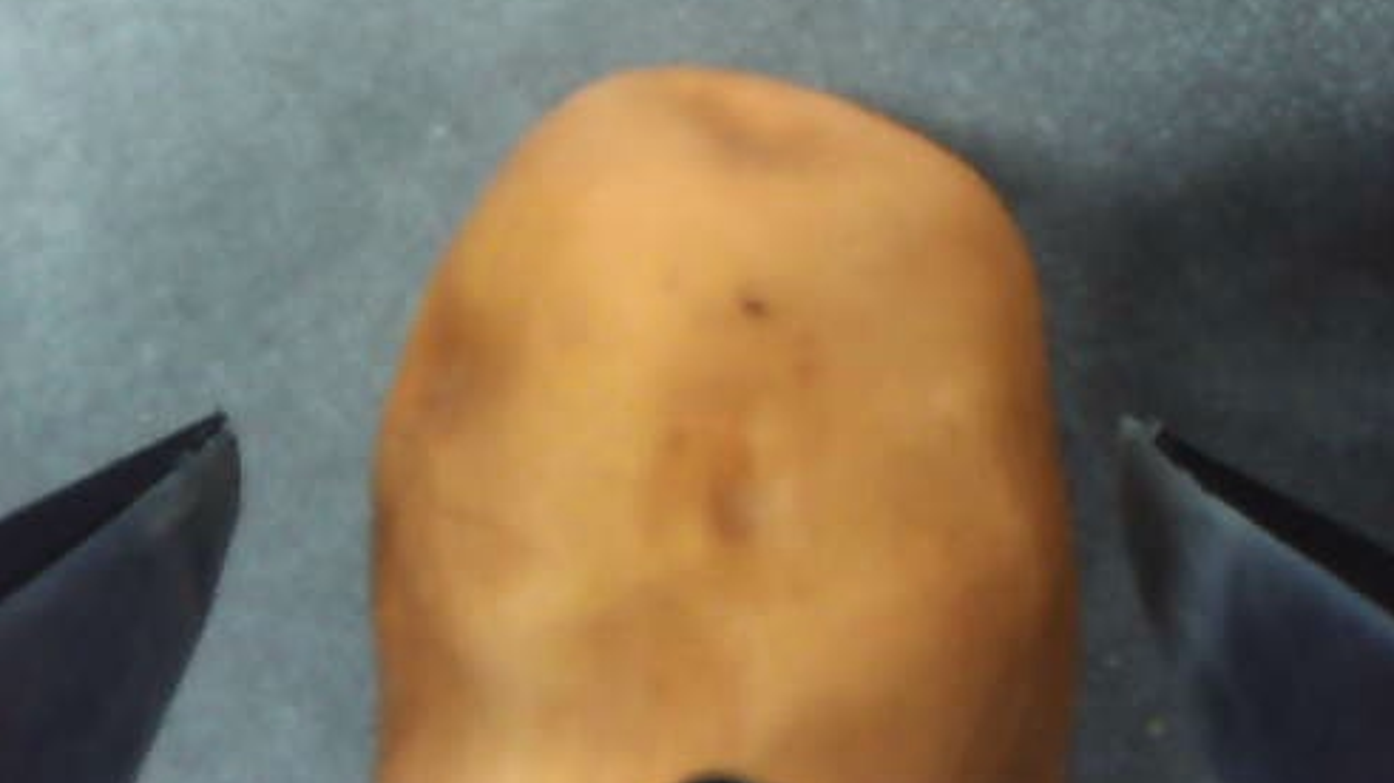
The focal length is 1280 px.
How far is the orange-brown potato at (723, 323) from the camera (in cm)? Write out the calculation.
Physical span ≈ 5.6 cm
Endpoints: (723, 72), (723, 773)
Apparent span = 773 - 72 = 701 px
Depth = focal length × physical span / apparent span = 1280 × 5.6 / 701 = 10.2 cm
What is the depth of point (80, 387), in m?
0.161
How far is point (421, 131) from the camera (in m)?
0.159
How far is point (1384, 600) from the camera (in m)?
0.095
